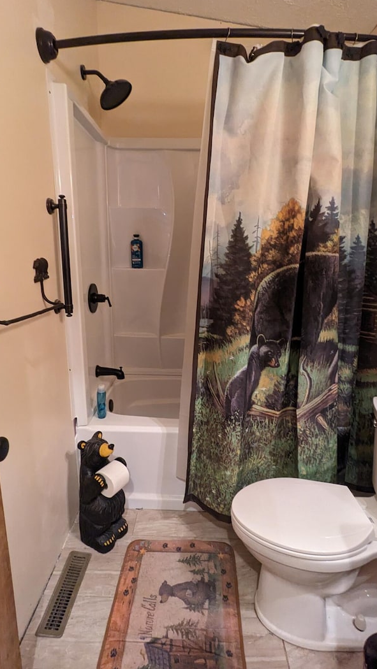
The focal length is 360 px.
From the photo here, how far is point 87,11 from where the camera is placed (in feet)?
5.63

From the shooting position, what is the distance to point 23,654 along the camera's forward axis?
117 cm

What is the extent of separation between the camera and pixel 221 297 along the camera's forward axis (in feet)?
4.49

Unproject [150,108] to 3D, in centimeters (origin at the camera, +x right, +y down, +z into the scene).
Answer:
(-23, -137, 214)

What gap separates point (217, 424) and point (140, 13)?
2.22 m

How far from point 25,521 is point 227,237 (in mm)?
1219

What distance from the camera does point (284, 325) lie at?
4.56ft

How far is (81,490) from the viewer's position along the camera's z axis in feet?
5.05

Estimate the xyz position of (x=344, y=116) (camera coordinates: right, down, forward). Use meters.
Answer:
(0.55, -0.77, 1.25)

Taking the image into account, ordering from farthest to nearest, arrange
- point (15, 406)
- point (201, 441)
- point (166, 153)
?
point (166, 153) > point (201, 441) > point (15, 406)

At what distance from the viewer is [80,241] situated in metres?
1.66

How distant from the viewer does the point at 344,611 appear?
1.26 metres

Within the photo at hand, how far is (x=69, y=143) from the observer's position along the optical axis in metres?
1.38

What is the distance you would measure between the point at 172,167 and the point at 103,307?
99cm

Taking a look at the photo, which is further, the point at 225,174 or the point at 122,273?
the point at 122,273

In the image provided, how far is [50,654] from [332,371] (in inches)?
53.4

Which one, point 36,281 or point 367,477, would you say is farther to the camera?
point 367,477

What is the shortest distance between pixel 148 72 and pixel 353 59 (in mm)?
1308

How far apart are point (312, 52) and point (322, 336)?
3.16 feet

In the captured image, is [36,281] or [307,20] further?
[307,20]

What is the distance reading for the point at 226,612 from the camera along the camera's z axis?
1311 millimetres

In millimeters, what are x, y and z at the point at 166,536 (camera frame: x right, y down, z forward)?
(-99, 916, 1639)

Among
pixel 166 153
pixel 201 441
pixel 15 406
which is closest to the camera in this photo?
pixel 15 406
